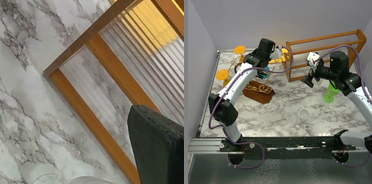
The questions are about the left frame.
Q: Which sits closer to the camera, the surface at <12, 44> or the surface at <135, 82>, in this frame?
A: surface at <135, 82>
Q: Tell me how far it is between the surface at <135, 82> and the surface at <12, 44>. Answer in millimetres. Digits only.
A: 216
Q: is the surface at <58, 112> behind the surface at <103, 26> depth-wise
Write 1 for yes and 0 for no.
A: 1
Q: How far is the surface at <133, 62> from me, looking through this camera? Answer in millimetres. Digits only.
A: 565
